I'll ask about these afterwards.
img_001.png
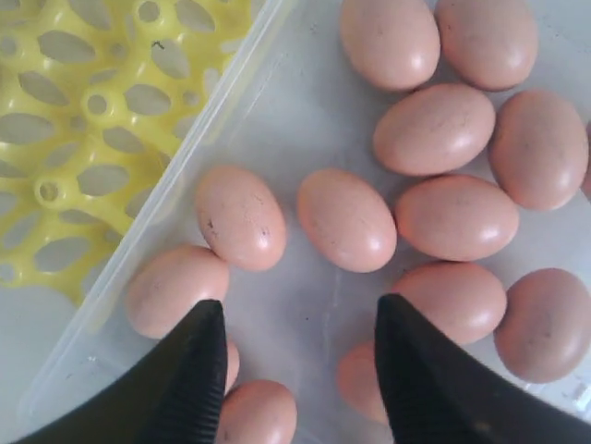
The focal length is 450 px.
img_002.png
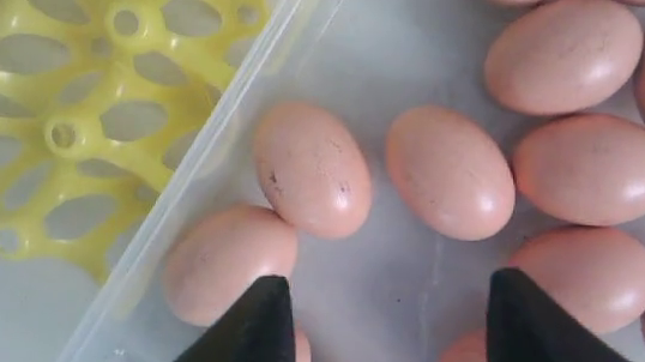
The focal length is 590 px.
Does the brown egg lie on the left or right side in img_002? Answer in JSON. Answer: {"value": "right"}
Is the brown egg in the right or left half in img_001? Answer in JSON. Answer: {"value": "right"}
